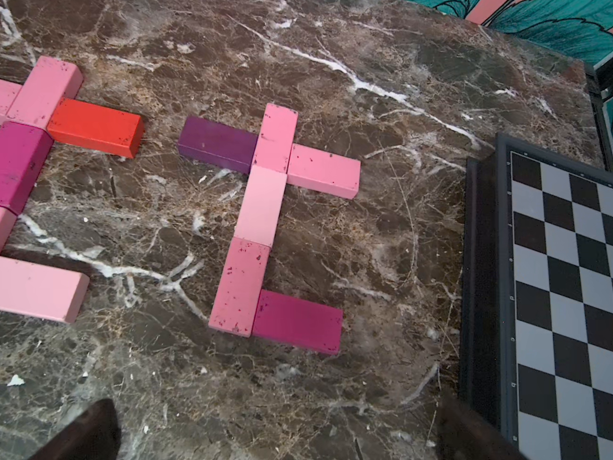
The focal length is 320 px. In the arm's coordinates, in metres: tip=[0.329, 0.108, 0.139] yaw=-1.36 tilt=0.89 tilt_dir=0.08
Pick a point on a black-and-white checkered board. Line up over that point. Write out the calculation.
Black-and-white checkered board: pixel (595, 418)
Where the gripper would land: (247, 397)
Offset right in the image ≈ 0.227 m
Offset up in the image ≈ -0.010 m
Image right, in the arm's axes = (cos(yaw), sin(yaw)) = (cos(-1.36), sin(-1.36)) = (0.209, -0.978)
Image up, in the arm's axes = (-sin(yaw), cos(yaw)) = (0.978, 0.209)
Move = offset right × image right + offset up × image up = 0.227 × (0.209, -0.978) + (-0.010) × (0.978, 0.209) = (0.038, -0.224) m
New position = tip + move = (0.329, 0.108) + (0.038, -0.224) = (0.367, -0.116) m
Distance to move = √(0.038² + (-0.224)²) = 0.227 m
Lined up before moving (within 0.02 m)? 0.227 ≥ 0.02, so no
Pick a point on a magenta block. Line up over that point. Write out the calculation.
Magenta block: pixel (4, 180)
Where the gripper would land: (247, 397)
Offset right in the image ≈ -0.173 m
Offset up in the image ≈ 0.125 m
Image right, in the arm's axes = (cos(yaw), sin(yaw)) = (cos(-1.36), sin(-1.36)) = (0.209, -0.978)
Image up, in the arm's axes = (-sin(yaw), cos(yaw)) = (0.978, 0.209)
Move = offset right × image right + offset up × image up = -0.173 × (0.209, -0.978) + 0.125 × (0.978, 0.209) = (0.086, 0.195) m
New position = tip + move = (0.329, 0.108) + (0.086, 0.195) = (0.415, 0.303) m
Distance to move = √(0.086² + 0.195²) = 0.213 m
Lined up before moving (within 0.02 m)? 0.213 ≥ 0.02, so no
